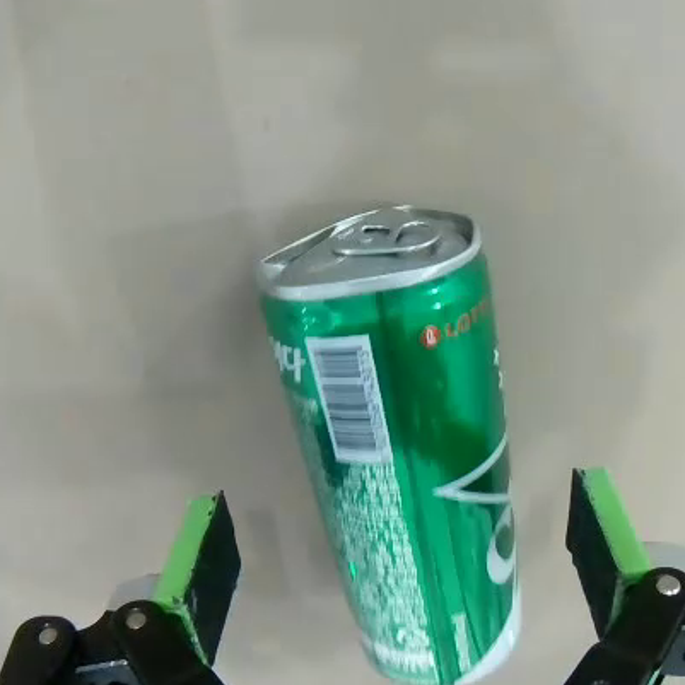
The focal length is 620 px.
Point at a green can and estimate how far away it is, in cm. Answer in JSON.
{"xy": [380, 310], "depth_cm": 11.6}
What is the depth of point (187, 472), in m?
0.19
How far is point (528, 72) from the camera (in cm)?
14.7
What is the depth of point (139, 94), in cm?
14.3
